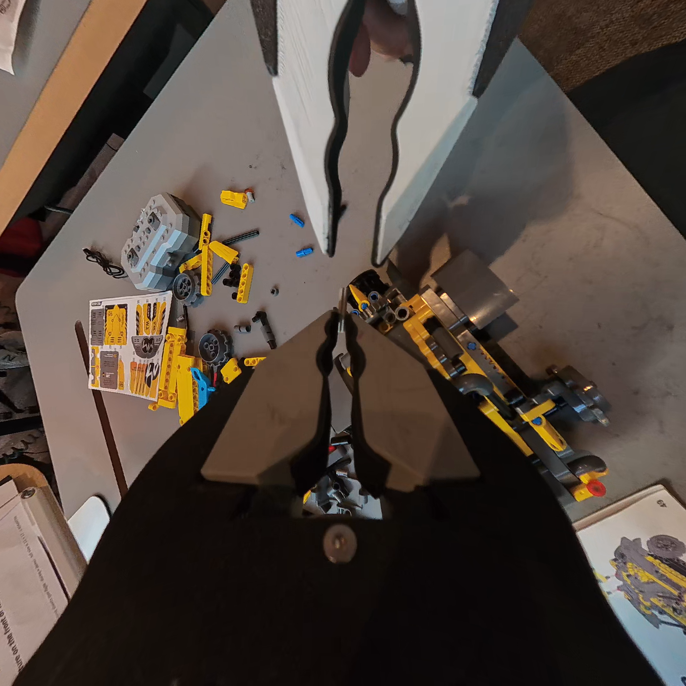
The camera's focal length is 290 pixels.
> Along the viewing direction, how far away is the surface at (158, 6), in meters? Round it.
0.31 meters.
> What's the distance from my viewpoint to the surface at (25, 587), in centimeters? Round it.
29 centimeters.
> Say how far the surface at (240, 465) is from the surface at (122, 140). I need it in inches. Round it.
27 inches.
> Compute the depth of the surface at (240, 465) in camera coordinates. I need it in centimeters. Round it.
7 centimeters.
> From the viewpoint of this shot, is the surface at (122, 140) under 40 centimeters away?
No.
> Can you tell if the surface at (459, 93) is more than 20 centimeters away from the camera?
No.
